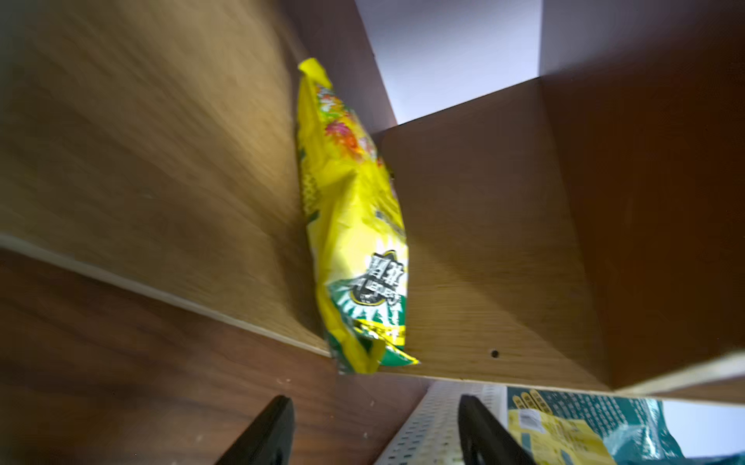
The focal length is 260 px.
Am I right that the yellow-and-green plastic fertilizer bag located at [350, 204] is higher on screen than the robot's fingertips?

Yes

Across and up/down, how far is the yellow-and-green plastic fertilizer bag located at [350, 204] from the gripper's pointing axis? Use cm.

1.1 cm to the left, 4.8 cm up

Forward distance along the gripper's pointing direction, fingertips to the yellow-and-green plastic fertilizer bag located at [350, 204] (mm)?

Approximately 61 mm

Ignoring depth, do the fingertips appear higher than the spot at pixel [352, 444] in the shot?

Yes

